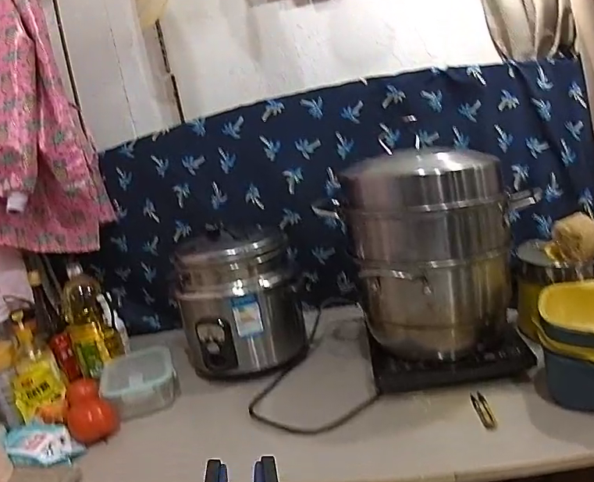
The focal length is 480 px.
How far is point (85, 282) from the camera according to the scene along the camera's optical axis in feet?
3.183

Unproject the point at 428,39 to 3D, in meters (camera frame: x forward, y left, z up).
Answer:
(1.114, -0.331, 0.518)

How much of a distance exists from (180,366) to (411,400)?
0.538 m

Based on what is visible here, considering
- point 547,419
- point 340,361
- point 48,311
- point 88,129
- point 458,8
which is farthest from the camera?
point 88,129

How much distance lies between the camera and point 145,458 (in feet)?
2.262

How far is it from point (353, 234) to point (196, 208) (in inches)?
18.71

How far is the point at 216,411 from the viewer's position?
80.9 cm

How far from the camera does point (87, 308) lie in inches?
38.15

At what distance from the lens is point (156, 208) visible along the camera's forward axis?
3.807 feet

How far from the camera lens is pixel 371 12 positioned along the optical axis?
1.112 metres

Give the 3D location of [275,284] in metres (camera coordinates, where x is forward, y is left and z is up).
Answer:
(0.900, 0.041, -0.081)

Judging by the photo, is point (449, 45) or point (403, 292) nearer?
point (403, 292)

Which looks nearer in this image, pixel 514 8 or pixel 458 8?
pixel 514 8

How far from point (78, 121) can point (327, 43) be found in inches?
24.61

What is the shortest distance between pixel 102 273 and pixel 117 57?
602mm

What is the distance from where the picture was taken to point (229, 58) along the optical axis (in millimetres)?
1171

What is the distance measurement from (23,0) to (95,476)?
1128 mm

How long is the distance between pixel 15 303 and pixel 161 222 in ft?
1.364

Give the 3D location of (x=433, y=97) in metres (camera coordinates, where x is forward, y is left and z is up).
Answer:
(1.024, -0.304, 0.331)

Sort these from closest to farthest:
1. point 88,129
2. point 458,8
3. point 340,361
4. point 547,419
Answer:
1. point 547,419
2. point 340,361
3. point 458,8
4. point 88,129

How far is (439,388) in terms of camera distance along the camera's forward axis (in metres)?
0.763

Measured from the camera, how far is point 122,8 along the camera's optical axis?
1160mm

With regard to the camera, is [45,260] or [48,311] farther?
[45,260]
